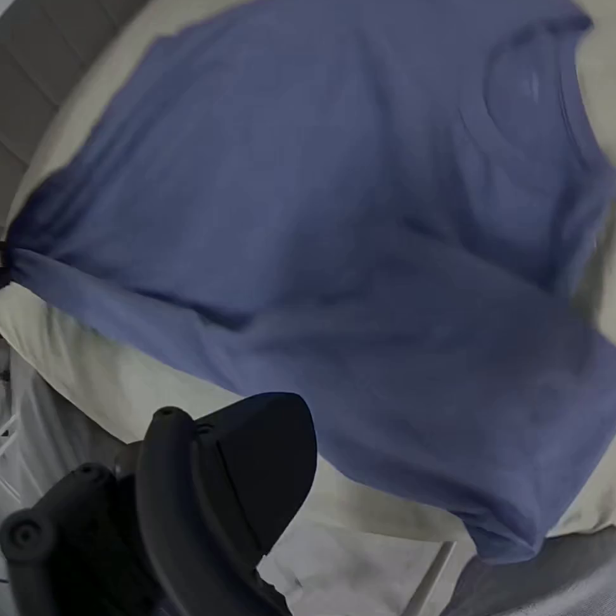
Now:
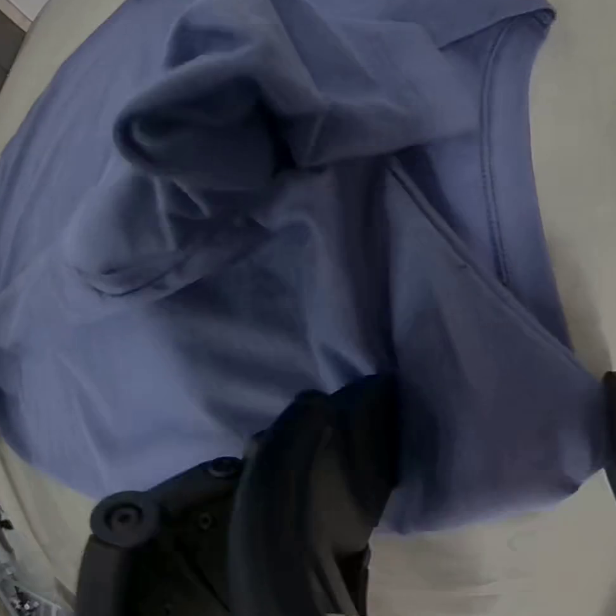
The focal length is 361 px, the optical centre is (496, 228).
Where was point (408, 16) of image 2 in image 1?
[530, 7]
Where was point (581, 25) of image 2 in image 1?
[605, 21]
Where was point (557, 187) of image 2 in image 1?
[584, 64]
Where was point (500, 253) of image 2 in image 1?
[559, 81]
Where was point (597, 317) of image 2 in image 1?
[595, 101]
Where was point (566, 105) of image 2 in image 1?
[593, 43]
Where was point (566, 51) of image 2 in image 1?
[596, 28]
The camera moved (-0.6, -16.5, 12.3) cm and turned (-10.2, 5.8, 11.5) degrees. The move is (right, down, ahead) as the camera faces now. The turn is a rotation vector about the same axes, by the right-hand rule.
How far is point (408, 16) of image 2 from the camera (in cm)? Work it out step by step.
In image 1: (530, 7)
Lens distortion: too large to triangulate
Estimated depth: about 12.9 cm
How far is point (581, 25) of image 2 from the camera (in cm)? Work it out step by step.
In image 1: (605, 21)
Lens distortion: too large to triangulate
Estimated depth: about 12.4 cm
